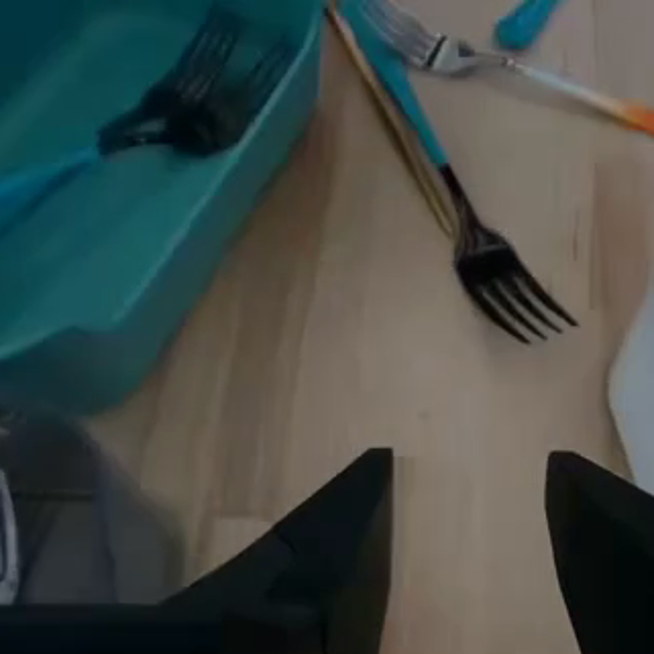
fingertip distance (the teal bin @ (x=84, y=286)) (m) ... 0.205
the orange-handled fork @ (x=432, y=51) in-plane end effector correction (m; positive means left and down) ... [0.006, -0.091]
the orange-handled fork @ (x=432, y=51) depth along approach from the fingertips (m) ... 0.235
